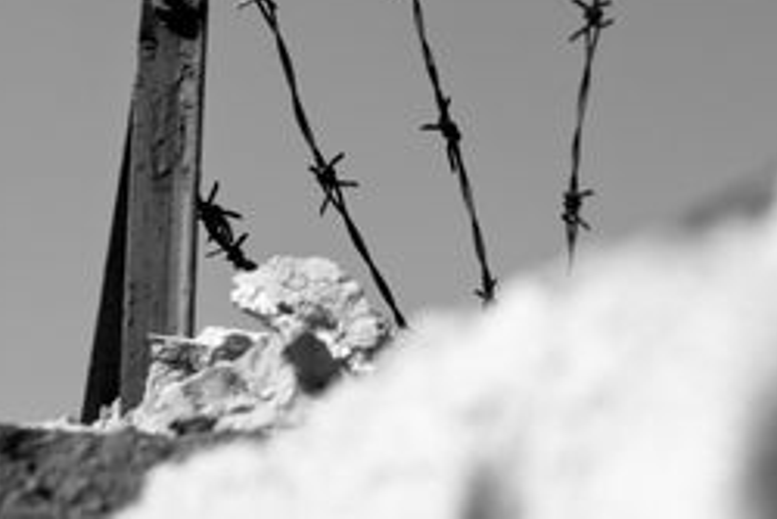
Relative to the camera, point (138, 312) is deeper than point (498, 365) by 0.68 metres.
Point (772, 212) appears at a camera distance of 1.43 metres.
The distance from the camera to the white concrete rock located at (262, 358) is 1.76 metres.
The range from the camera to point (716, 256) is 1.44 metres.
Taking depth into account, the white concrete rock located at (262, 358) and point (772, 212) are 0.44 metres apart.
